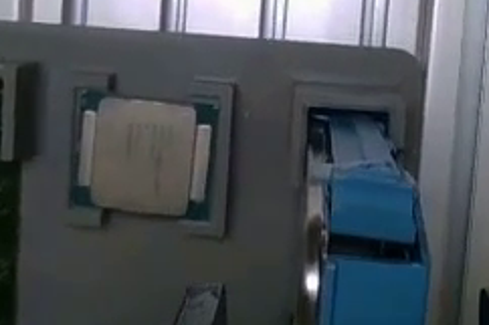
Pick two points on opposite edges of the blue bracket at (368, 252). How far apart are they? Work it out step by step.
Physical size: about 2.1 cm
Edges: (328, 252), (427, 252)
Apparent size = 427 - 328 = 99 px
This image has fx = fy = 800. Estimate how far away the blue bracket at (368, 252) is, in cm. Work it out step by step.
Distance = focal length * physical size / apparent size = 800 * 2.1 / 99 = 17.0 cm
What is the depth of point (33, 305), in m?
0.314
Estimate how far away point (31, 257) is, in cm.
31.2
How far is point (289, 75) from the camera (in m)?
0.303
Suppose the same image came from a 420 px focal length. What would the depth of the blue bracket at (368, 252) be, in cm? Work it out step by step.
Distance = focal length * physical size / apparent size = 420 * 2.1 / 99 = 8.9 cm
